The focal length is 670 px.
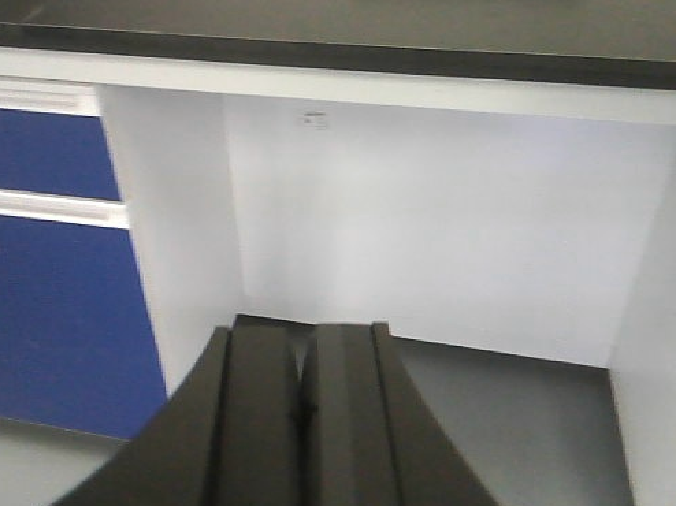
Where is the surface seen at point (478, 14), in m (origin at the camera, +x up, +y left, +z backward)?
(0.213, -0.125, -0.598)

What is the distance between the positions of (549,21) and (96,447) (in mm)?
957

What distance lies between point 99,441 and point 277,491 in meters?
1.162

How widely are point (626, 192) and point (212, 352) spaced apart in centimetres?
103.0

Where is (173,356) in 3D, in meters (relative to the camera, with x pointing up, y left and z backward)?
(-0.146, 0.233, -0.960)

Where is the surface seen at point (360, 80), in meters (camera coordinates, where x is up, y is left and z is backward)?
(0.150, -0.020, -0.580)

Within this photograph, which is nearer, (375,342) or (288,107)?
(375,342)

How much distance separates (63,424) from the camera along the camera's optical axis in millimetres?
1071

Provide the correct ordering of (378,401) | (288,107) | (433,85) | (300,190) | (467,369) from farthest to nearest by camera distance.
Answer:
(467,369)
(300,190)
(288,107)
(433,85)
(378,401)

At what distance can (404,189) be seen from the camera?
110.8 cm

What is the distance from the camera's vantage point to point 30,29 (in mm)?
598

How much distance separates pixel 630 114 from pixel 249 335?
1.744ft

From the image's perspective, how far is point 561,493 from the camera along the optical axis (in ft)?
3.646

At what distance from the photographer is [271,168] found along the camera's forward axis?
113.6 cm

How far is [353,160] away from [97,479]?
1031mm

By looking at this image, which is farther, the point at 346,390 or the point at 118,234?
the point at 118,234

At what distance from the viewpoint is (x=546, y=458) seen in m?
1.158

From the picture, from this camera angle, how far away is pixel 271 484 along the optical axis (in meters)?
0.084

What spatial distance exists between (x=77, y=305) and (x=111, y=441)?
352mm

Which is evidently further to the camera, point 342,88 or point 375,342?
point 342,88

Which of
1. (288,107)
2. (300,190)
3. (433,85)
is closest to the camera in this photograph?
(433,85)

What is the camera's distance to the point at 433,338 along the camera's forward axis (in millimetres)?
1321

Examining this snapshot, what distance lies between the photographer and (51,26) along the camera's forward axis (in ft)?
1.942
